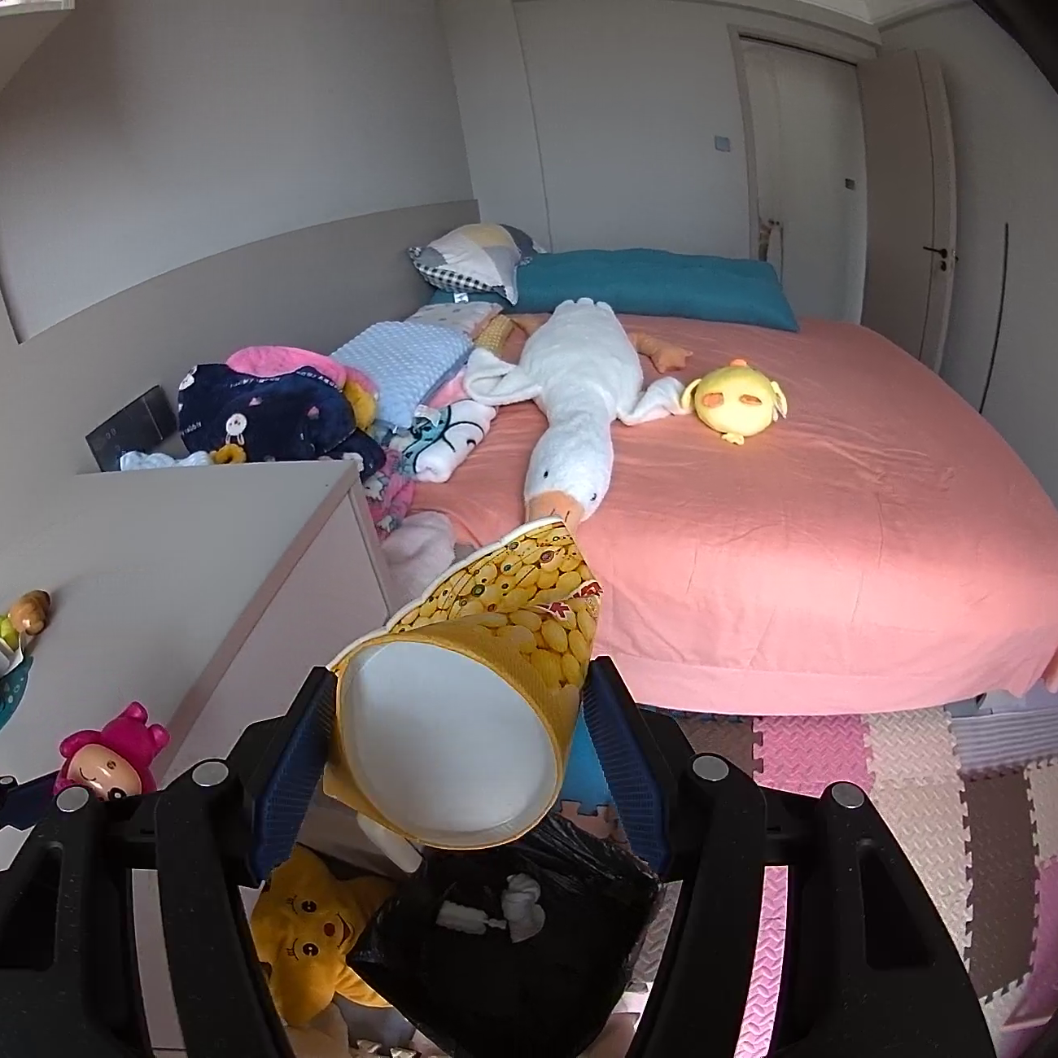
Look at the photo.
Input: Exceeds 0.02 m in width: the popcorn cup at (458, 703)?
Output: Yes
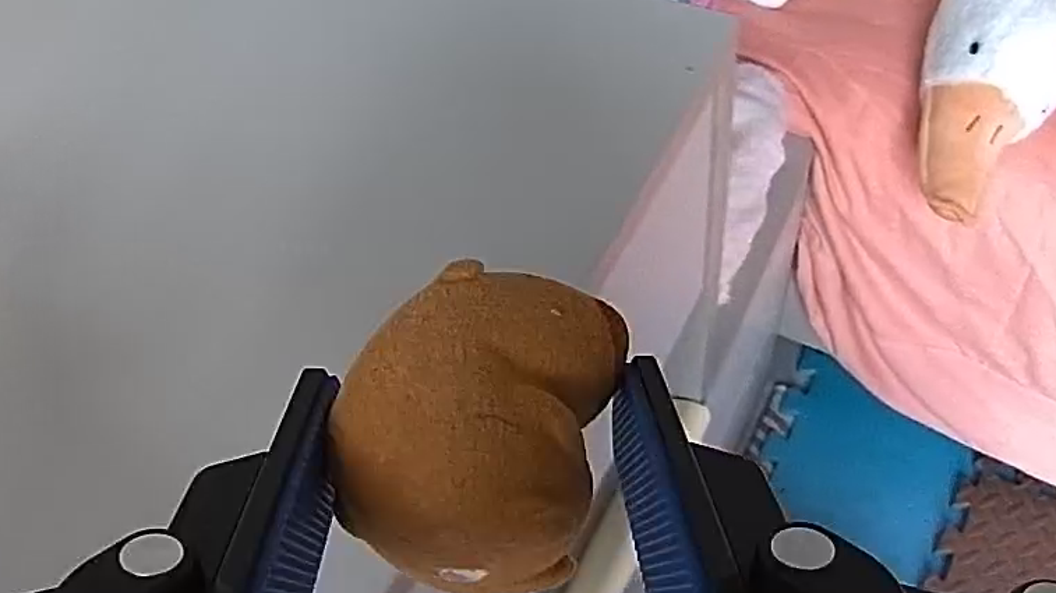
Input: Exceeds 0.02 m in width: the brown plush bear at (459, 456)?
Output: Yes
